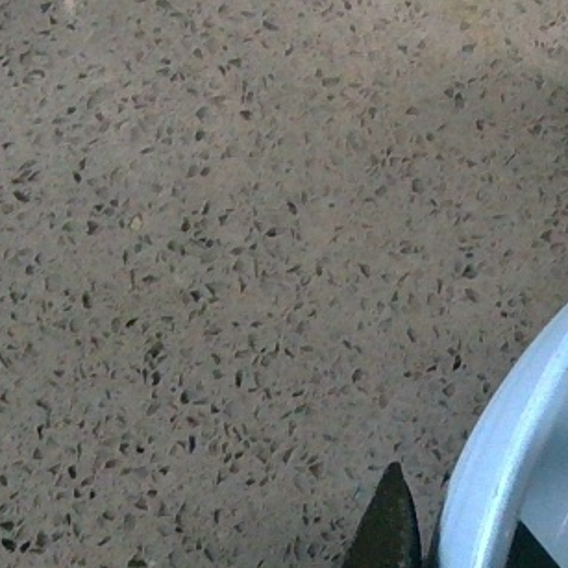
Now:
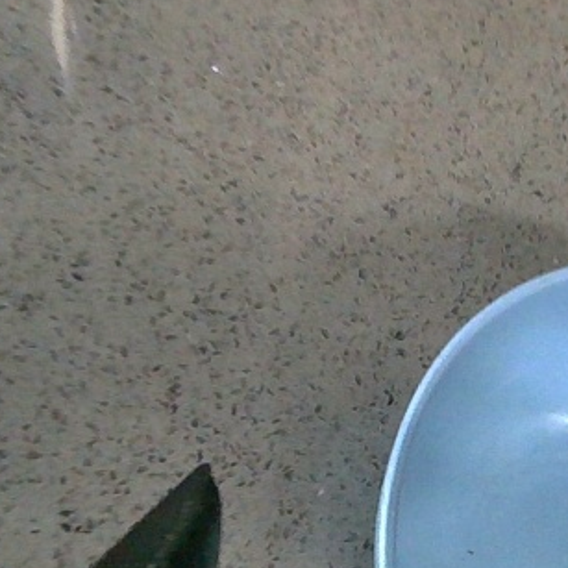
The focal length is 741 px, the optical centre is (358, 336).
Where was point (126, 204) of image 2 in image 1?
[88, 94]
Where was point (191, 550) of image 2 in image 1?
on the gripper
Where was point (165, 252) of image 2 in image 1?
[142, 160]
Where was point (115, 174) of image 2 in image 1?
[73, 53]
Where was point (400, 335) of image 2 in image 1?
[470, 272]
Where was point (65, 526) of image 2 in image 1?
[5, 545]
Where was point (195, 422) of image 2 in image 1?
[184, 398]
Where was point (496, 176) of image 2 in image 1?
out of view
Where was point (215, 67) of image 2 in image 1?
out of view
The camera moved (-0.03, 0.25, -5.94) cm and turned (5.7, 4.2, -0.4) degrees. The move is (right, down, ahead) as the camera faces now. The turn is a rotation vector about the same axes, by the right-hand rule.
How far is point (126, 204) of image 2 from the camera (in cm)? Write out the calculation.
Same point in image 1: (88, 94)
Lens distortion: small
With the camera's turn undone = (88, 94) rotated by (-5.7, -4.2, 0.4) degrees = (35, 165)
Shift in x = 35 − 126 = -91 px
Pixels from centre = 35 − 358 = -323 px
Depth = (focal length × move right − pixels from centre × move ahead) / shift = (741 × (-0.03) − (-323) × (-5.94)) / (-91) = (-22.23 − 1918.62) / (-91) = -1940.85 / (-91) = 21.3 cm
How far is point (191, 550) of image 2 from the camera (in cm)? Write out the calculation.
Same point in image 1: it moves with the camera, so can't triangulate
Depth ≈ 8.5 cm
